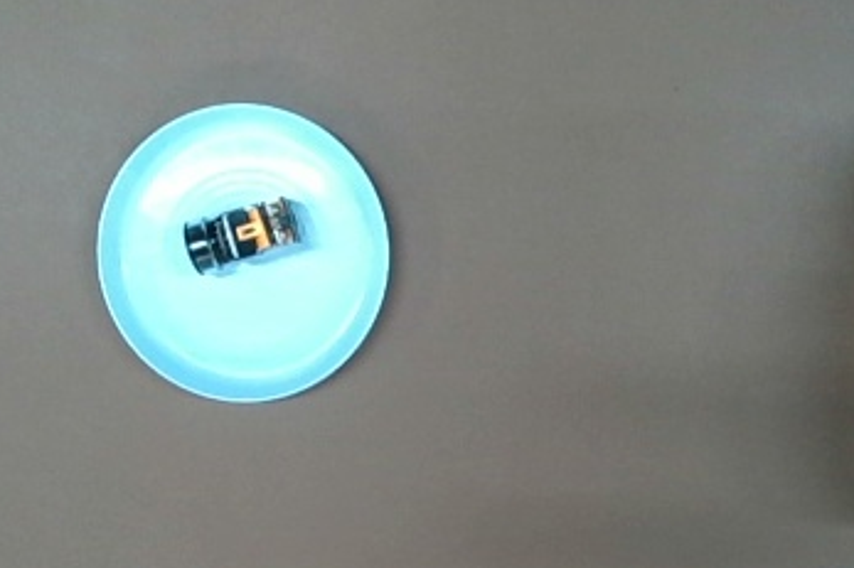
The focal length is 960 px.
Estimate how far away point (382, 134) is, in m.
0.598
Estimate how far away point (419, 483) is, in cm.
63.5
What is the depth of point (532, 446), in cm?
62.5
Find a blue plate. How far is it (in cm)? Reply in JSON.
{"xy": [252, 333], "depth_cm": 62.1}
